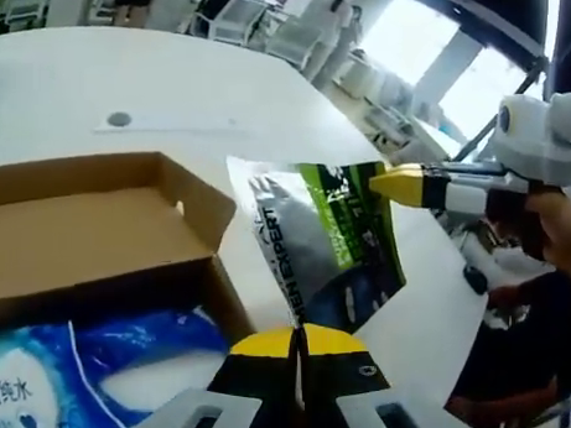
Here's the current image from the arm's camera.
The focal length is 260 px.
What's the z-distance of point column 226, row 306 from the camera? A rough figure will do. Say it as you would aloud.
One hundred sixty-four millimetres
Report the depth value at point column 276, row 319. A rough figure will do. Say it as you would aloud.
Two hundred fifty-five millimetres
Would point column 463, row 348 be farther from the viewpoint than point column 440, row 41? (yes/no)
No
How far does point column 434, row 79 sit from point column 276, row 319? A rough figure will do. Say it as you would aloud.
Five thousand fifty-five millimetres
